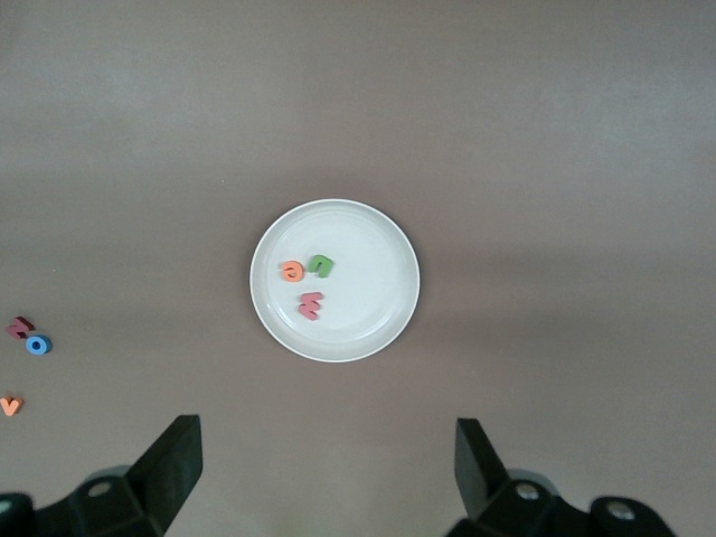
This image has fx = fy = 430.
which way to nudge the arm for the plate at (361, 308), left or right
Right

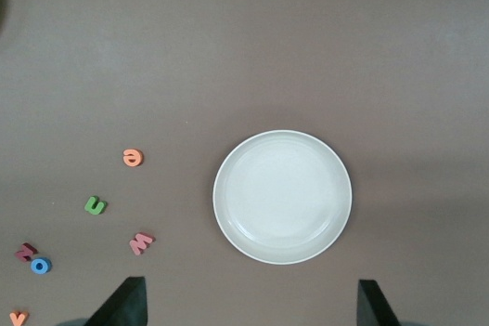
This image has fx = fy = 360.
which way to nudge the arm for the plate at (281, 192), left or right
Right

